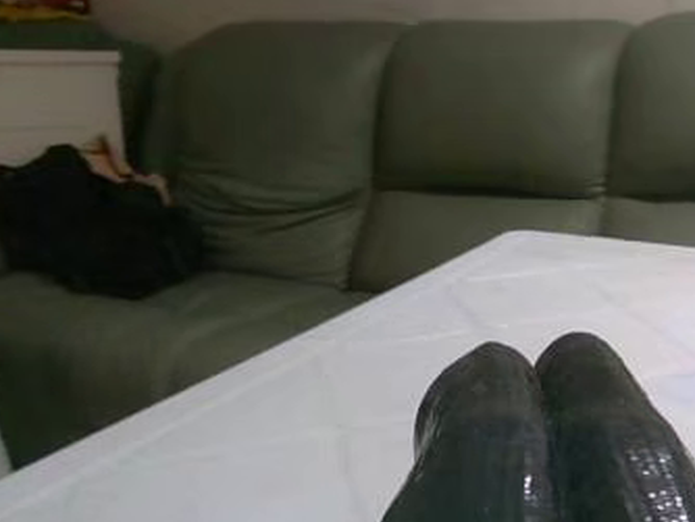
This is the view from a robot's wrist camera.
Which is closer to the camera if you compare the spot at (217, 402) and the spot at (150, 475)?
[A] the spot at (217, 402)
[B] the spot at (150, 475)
[B] the spot at (150, 475)

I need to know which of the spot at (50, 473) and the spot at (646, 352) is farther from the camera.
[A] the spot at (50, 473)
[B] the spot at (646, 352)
[B] the spot at (646, 352)

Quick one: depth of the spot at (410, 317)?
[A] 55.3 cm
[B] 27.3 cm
[A] 55.3 cm

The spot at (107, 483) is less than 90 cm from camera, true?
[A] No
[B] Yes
[B] Yes

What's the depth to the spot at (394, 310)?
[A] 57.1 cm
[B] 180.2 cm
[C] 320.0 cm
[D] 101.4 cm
[A] 57.1 cm

